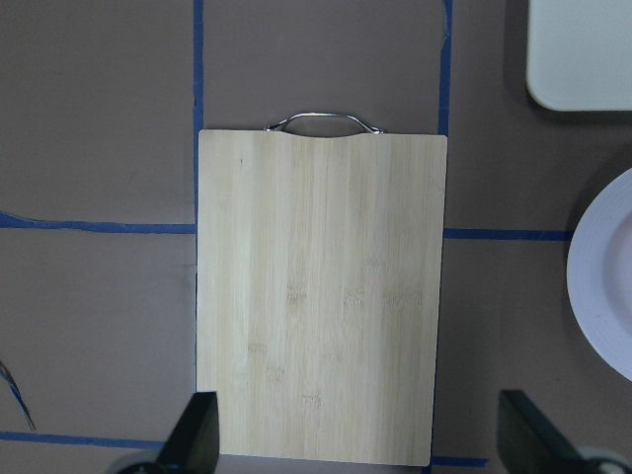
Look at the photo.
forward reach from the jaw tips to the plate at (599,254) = 26.5 centimeters
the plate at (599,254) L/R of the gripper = Right
